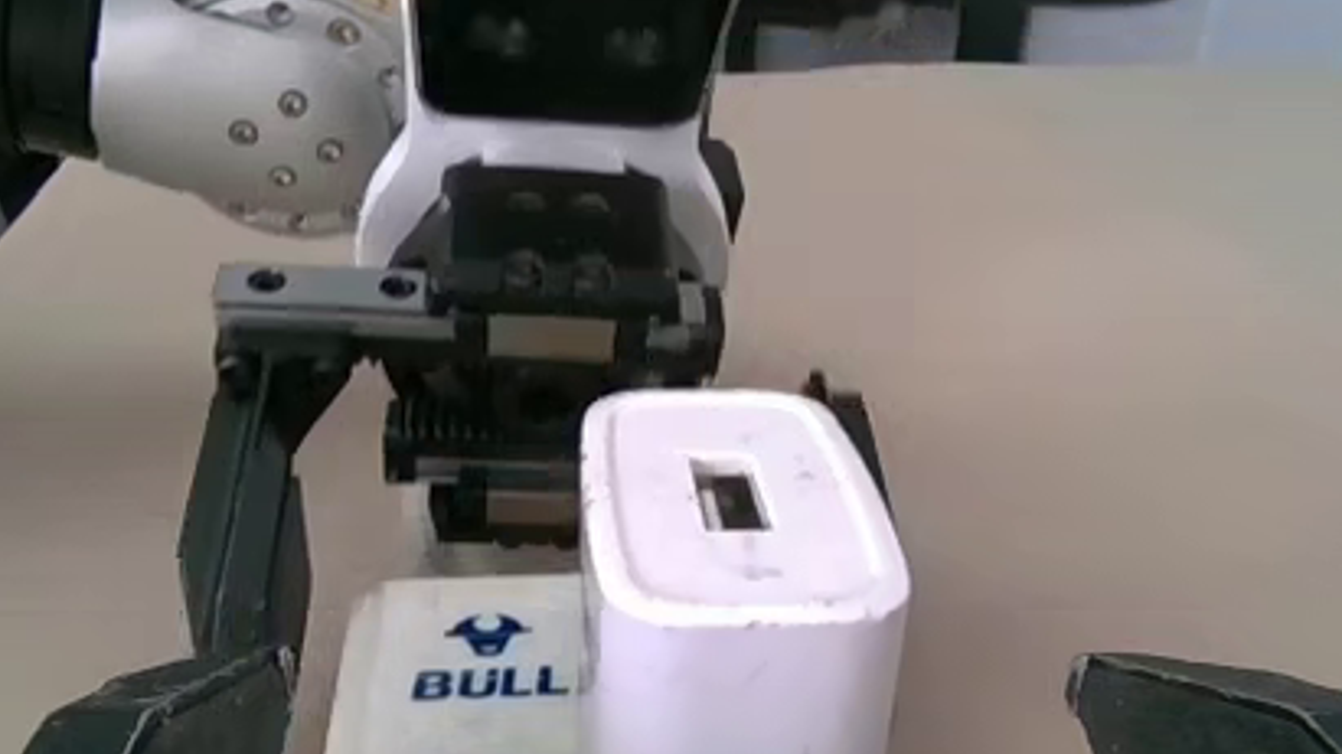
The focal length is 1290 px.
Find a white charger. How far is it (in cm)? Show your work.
Location: (749, 589)
Endpoints: (585, 724), (885, 728)
Size in the image = √((885 − 585)² + (728 − 724)²) = 300 px
True size ≈ 2.5 cm
Distance from the camera = focal length × true size ÷ size in the image = 1290 × 2.5 ÷ 300 = 10.8 cm
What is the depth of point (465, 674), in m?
0.17
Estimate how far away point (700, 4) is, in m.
0.17
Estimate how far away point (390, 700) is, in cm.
16.3
